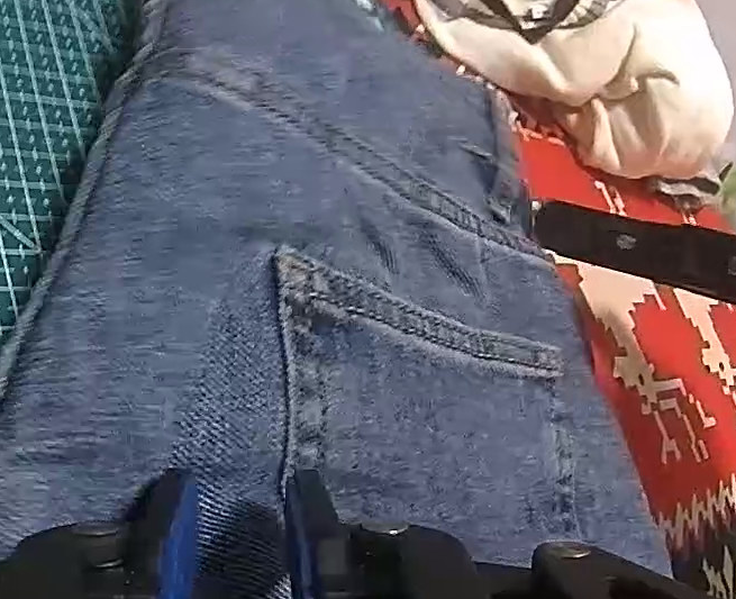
From the camera's point of view, is the point at (496, 143) or the point at (189, 150) farther away?
point at (496, 143)
Find the depth of the point at (406, 115). Use cm. Leave out the unit.
26.9
Tell me the distance between the camera and the point at (453, 595). Use cm. Leave out the unit.
9.3
Range to the point at (344, 30) in cm? Leave out the unit.
26.0
Give me the range from the camera to the point at (342, 54). Use cm. Leave out the unit.
25.1
How far from the camera would you say the point at (557, 375) is in cm? Leave out the unit.
27.5
What is the true 3D distance from the point at (453, 595) to the point at (557, 375) in cm? Leave out the unit.
19.0
